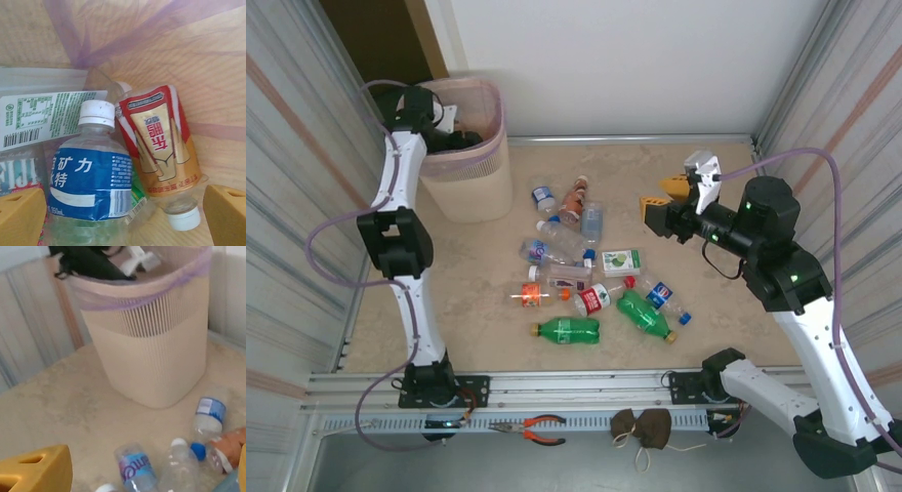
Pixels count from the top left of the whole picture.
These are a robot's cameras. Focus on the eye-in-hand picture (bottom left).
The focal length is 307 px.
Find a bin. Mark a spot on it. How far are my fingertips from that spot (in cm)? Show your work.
Where the fingertips would meet: pixel (155, 458), depth ~ 9.4 cm
Bin: pixel (155, 350), depth ~ 55.7 cm
Ahead = object depth - fingertip depth = 55.7 - 9.4 = 46.3 cm
Right of the fingertips ~ 0.3 cm
Down from the fingertips ~ -3.0 cm
Straight-line distance = sqrt(ahead**2 + right**2 + down**2) = sqrt(46.3**2 + 0.3**2 + (-3.0)**2) = 46.4 cm
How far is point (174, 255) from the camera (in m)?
0.67
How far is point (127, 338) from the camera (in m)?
0.55
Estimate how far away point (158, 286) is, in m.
0.48
